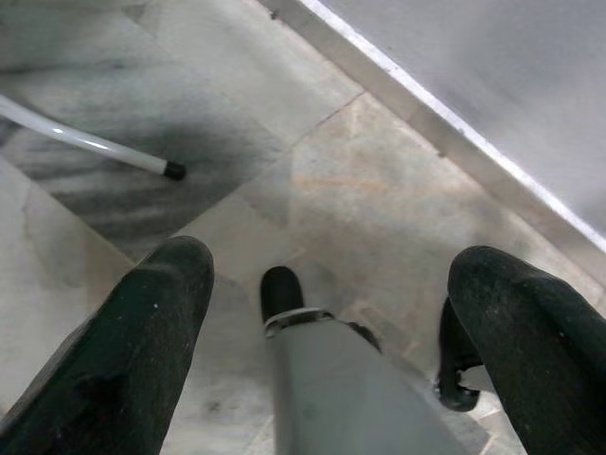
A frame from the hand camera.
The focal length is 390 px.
What distance separates the floor at [379, 200] from the camera? No need to be exact. Answer in a sentence. It's roughly 660 mm from the lens.
What's the depth of point [426, 290] in this frame? No need to be exact. Tell me briefly. About 672 mm from the camera.
Of the two, point [165, 405] and point [109, 183], which one is farther back? Answer in a sentence. It's point [109, 183].
Give an estimate of the distance between point [426, 290] and the floor at [379, 200]. No need to be exact. Tell me briefly. Looks like 178 mm.
How far is it from point [473, 62] over to point [109, 183]? No need to be exact. Tell me briefly. ~572 mm
